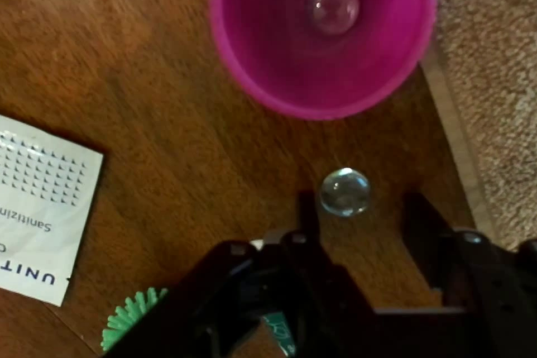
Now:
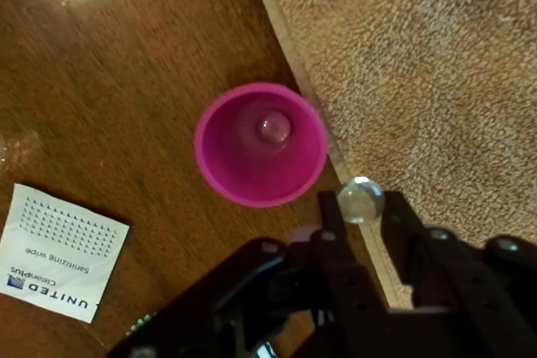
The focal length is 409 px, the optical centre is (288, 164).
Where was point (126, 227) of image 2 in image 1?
[99, 157]
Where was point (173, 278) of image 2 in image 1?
[173, 238]
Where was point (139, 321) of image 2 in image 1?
[128, 302]
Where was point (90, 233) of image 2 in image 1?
[46, 168]
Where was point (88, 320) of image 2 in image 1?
[58, 302]
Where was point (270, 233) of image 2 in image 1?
[313, 161]
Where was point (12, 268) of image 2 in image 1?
out of view
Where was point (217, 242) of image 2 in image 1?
[235, 178]
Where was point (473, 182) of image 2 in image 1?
out of view
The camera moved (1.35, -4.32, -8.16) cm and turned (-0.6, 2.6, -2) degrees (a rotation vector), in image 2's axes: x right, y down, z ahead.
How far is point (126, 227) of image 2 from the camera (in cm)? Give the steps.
In image 1: (99, 157)
Lens distortion: small
Without the rotation = (99, 157) rotated by (0.6, -2.6, 2) degrees = (76, 145)
Disparity in y = 145 - 227 = -82 px
Pixels from centre = 145 - 164 = -19 px
Depth = (focal length · move down - pixels from centre · move ahead) / disparity = (409 · (-4.32) - (-19) · (-8.16)) / (-82) = (-1766.88 - 155.04) / (-82) = -1921.92 / (-82) = 23.4 cm
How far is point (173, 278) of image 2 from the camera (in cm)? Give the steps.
In image 1: (173, 238)
Lens distortion: small
Without the rotation = (173, 238) rotated by (0.6, -2.6, 2) degrees = (150, 230)
Disparity in y = 230 - 278 = -48 px
Pixels from centre = 230 - 164 = 66 px
Depth = (focal length · move down - pixels from centre · move ahead) / disparity = (409 · (-4.32) - 66 · (-8.16)) / (-48) = (-1766.88 - (-538.56)) / (-48) = -1228.32 / (-48) = 25.6 cm
